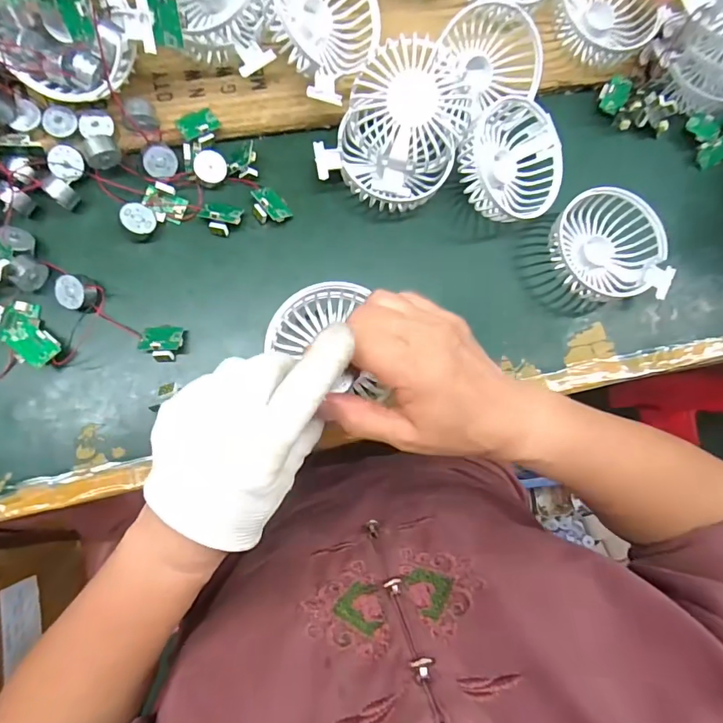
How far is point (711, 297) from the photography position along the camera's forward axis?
1.327 ft

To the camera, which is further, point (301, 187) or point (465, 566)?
point (301, 187)

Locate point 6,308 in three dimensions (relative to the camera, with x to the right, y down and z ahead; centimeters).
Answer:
(-24.3, -3.6, 31.5)

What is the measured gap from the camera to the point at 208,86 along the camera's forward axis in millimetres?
358

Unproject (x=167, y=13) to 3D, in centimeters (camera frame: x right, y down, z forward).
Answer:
(-12.1, -21.9, 28.9)

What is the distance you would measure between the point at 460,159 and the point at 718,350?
0.28 metres

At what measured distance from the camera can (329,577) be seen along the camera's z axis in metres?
0.26

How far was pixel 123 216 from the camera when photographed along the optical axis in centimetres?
32.7

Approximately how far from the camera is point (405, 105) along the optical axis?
1.026 ft

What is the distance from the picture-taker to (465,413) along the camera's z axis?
8.97 inches

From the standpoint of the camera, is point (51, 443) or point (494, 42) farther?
point (494, 42)

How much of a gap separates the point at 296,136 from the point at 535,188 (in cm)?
20.0

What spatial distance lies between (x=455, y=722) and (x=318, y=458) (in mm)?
281

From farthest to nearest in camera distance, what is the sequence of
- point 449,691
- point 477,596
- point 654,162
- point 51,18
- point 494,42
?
point 654,162, point 494,42, point 51,18, point 477,596, point 449,691

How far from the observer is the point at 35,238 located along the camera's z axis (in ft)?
1.10

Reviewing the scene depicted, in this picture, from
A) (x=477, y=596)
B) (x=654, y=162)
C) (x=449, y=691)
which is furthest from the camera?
(x=654, y=162)

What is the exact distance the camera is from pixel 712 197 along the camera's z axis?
0.42 metres

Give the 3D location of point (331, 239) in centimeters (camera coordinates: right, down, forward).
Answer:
(-2.4, -9.8, 36.9)

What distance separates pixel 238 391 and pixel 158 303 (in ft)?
0.53

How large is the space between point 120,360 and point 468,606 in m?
0.28

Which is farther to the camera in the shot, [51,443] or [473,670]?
[51,443]

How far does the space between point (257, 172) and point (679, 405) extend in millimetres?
1098

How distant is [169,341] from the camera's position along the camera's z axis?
325mm
